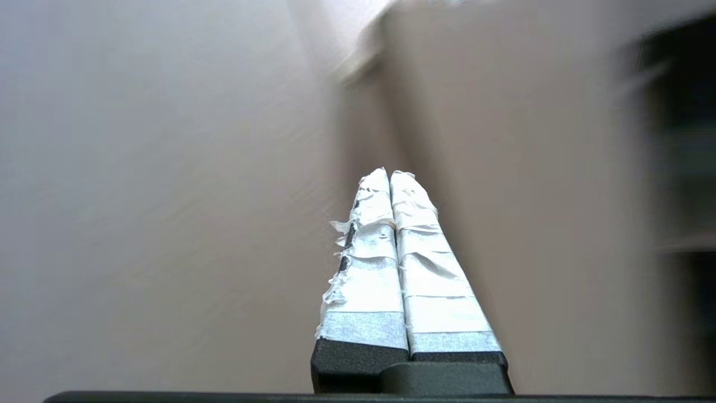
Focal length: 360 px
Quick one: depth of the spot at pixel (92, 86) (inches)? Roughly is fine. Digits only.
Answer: 17
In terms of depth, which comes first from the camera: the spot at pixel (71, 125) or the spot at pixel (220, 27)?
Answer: spot at pixel (71, 125)
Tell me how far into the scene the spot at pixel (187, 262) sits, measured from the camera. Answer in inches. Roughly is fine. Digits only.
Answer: 20
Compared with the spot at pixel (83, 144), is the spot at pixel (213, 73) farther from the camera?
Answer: Yes
